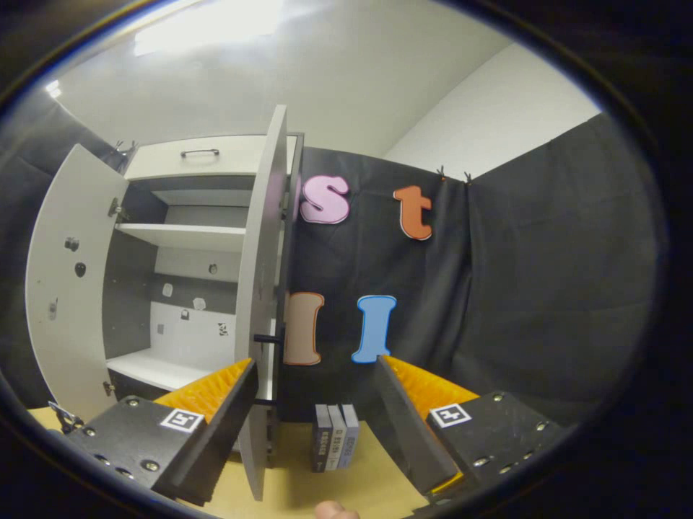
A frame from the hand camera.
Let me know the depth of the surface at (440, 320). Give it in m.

0.797 m.

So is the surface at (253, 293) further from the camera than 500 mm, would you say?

Nope.

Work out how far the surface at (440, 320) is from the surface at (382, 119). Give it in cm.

206.5 cm.

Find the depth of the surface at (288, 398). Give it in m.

0.674 m.

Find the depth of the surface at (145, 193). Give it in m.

0.518 m.

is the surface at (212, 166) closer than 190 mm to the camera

Nope.

